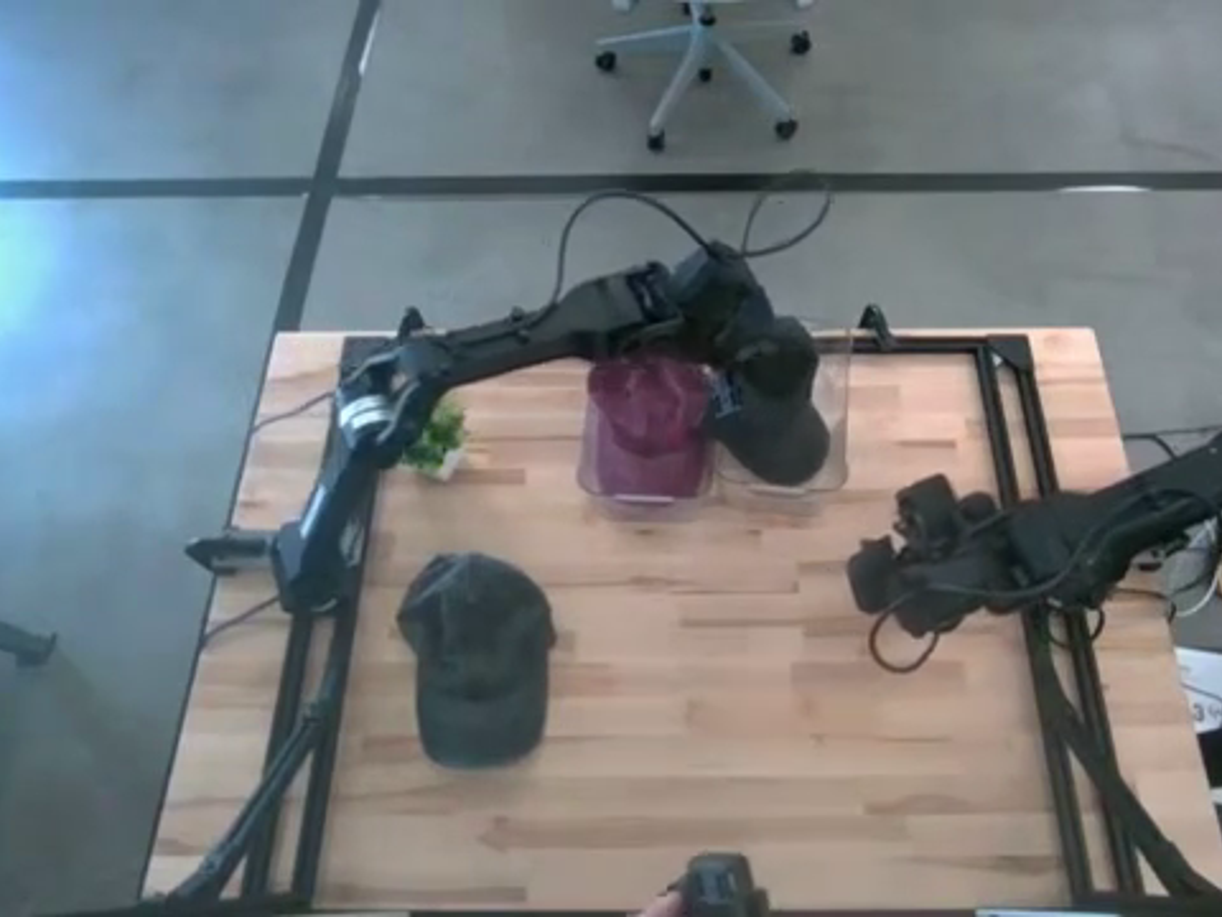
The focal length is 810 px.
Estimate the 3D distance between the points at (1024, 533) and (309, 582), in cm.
74.5
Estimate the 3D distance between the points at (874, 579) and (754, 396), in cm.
23.1
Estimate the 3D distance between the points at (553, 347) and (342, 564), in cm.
38.7
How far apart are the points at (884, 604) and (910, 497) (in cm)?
11.4
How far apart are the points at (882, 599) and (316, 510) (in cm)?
59.4
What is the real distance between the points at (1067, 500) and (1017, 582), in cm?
9.2
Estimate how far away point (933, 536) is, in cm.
80.3
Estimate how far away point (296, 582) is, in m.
0.908
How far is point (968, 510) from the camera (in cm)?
85.8
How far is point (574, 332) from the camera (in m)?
0.750
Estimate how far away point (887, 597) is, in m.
0.826
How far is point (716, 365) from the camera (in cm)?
90.7
